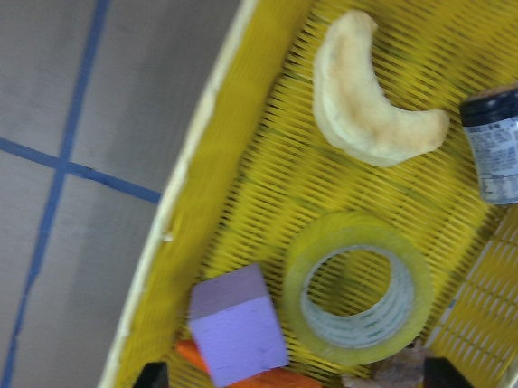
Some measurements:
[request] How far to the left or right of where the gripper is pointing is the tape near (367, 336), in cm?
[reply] 6.9 centimetres to the right
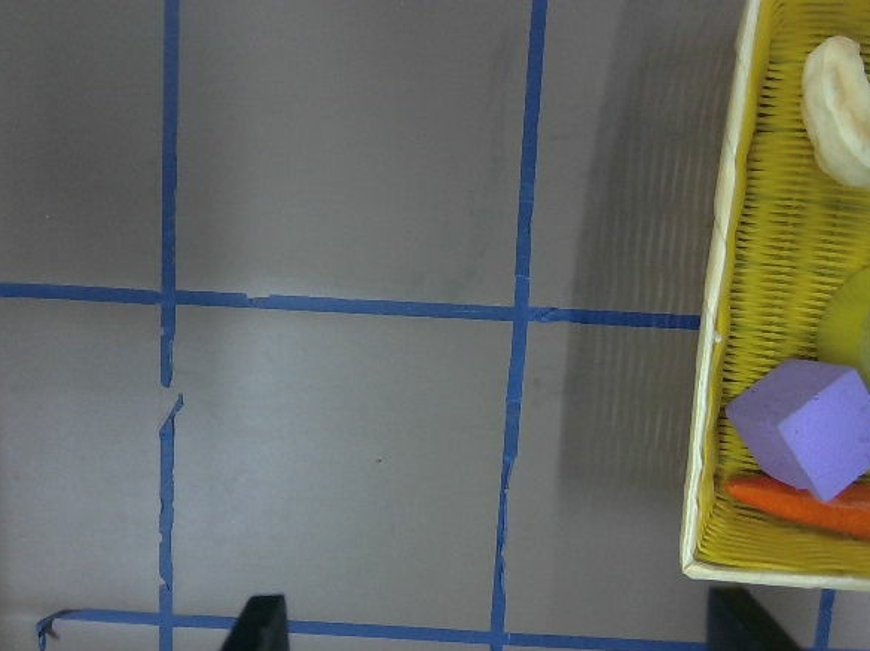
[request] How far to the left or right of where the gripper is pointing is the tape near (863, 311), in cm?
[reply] 24.7 centimetres to the right
